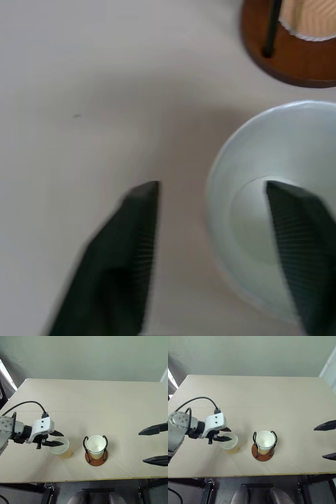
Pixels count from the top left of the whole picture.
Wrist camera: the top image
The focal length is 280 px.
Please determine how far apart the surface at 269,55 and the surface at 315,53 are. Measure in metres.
0.033 m
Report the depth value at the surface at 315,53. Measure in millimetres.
186 mm
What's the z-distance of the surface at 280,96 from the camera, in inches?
7.6 in
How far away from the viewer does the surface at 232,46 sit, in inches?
8.1 in
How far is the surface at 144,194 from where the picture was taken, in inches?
3.3 in
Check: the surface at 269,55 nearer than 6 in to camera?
nope
